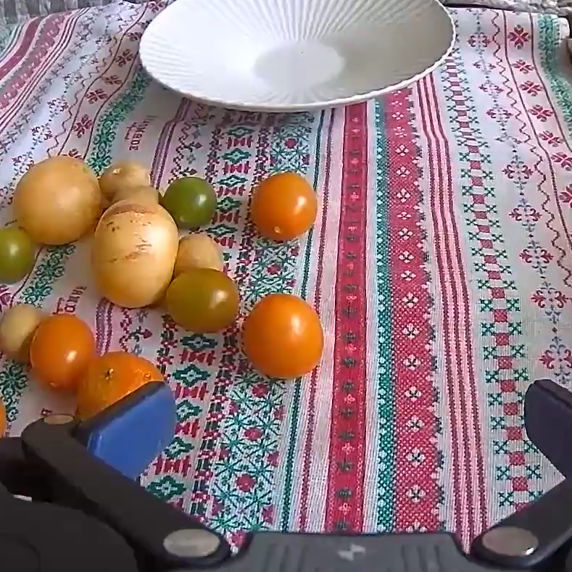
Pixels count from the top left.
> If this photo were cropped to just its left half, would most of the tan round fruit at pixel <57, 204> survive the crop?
yes
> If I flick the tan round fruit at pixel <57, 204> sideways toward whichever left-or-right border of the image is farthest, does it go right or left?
right
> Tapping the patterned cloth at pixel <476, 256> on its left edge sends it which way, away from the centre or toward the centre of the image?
away from the centre
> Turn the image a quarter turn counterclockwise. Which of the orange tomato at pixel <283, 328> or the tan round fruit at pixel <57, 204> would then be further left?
the tan round fruit
